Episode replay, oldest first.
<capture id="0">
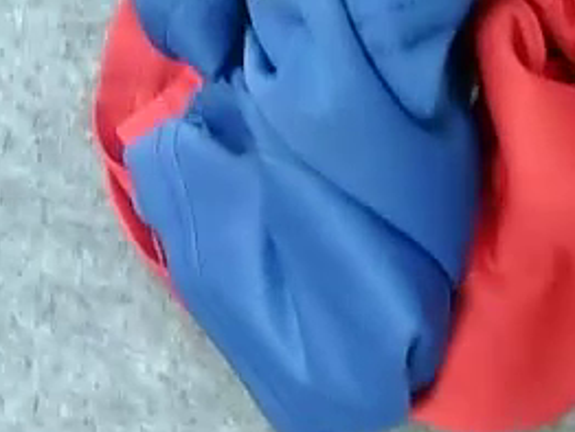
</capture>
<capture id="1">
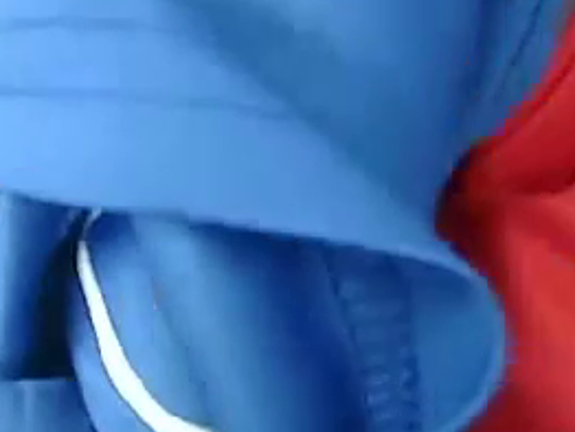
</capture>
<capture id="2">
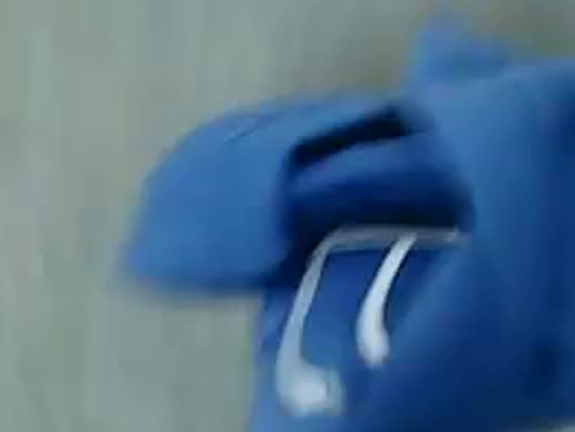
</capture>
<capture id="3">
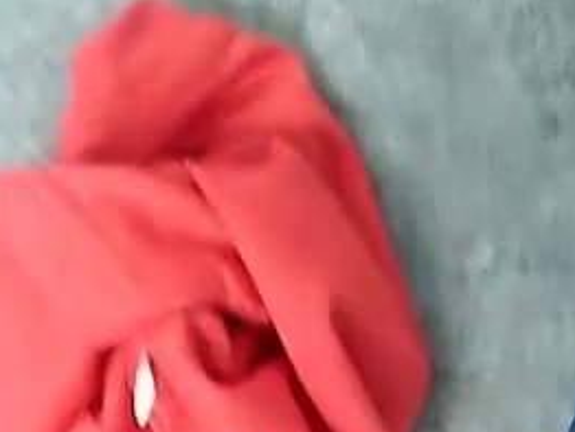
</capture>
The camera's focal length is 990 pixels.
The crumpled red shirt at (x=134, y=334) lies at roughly 8.1in from the camera.
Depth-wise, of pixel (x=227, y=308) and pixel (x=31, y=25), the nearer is pixel (x=227, y=308).
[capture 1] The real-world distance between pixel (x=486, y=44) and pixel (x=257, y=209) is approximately 2.1in.
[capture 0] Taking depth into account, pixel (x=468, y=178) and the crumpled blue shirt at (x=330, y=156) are 1.2in apart.
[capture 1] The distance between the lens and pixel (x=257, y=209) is 3.8in.
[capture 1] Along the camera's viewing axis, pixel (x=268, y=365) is 4.1in out.
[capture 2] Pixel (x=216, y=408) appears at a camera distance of 12.6in.
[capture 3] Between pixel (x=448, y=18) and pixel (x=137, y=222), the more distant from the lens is pixel (x=448, y=18).
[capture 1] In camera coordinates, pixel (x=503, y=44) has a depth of 5.4in.
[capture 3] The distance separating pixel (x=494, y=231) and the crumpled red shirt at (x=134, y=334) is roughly 4.2in.
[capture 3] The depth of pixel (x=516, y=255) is 10.3in.
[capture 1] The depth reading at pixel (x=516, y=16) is 5.4in.
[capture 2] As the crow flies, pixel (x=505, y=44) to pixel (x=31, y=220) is 7.1in.
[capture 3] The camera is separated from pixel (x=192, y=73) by 9.5in.
